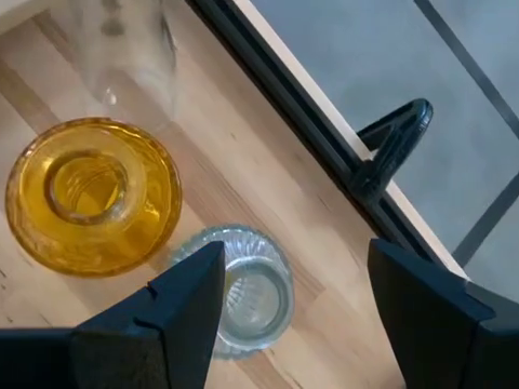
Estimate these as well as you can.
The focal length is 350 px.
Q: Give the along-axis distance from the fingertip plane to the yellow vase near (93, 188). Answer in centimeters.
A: 3.8 centimeters or so.
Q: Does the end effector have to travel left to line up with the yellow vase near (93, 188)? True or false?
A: true
